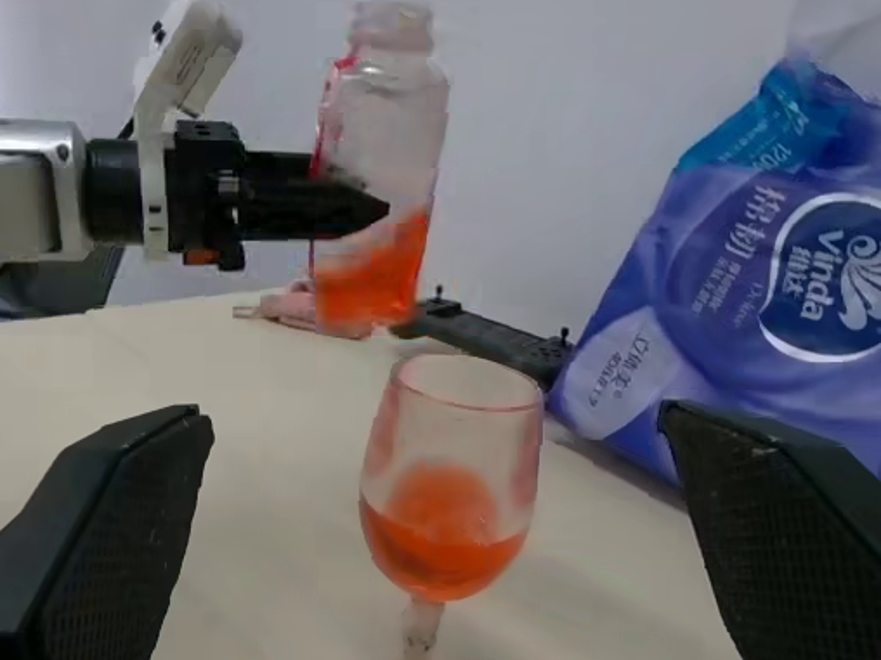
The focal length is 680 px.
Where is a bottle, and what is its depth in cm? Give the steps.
Location: (384, 103)
Edge pixels: (359, 326), (396, 3)
Apparent size = sqrt((396 - 359)**2 + (326 - 3)**2) = 325 px
Real size ~ 15.8 cm
Depth = focal length * real size / apparent size = 680 * 15.8 / 325 = 33.1 cm
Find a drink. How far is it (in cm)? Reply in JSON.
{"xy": [434, 543], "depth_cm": 25.3}
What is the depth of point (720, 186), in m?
0.56
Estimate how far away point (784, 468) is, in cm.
7.4
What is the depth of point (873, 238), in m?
0.48
